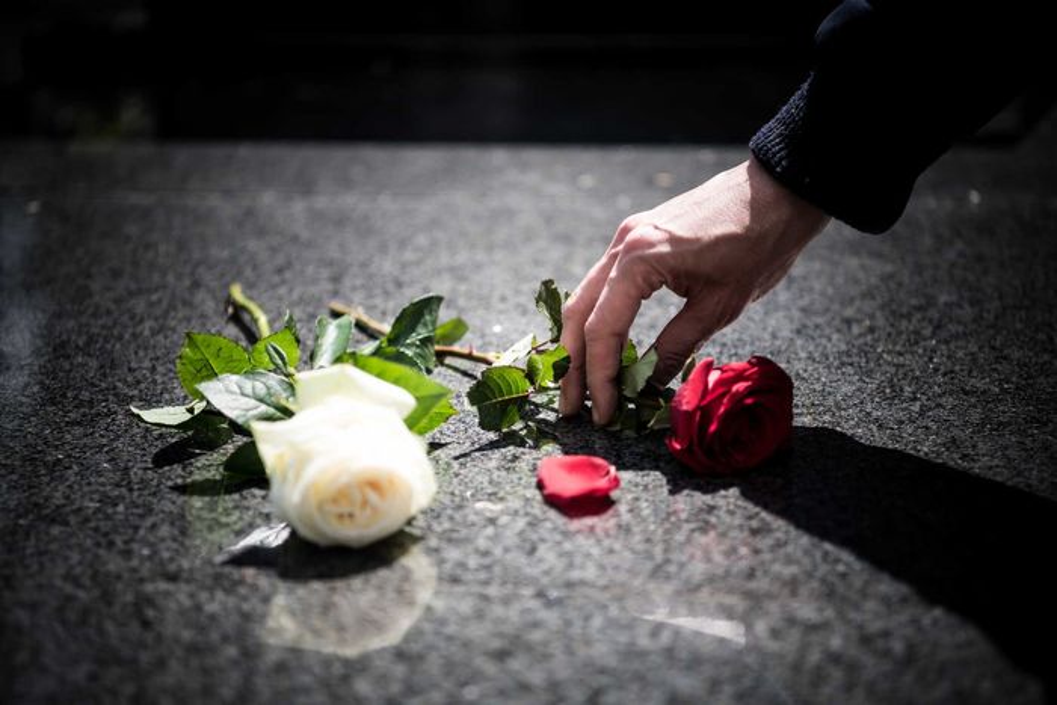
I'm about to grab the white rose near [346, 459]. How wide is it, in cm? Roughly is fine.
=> The white rose near [346, 459]: about 6cm.
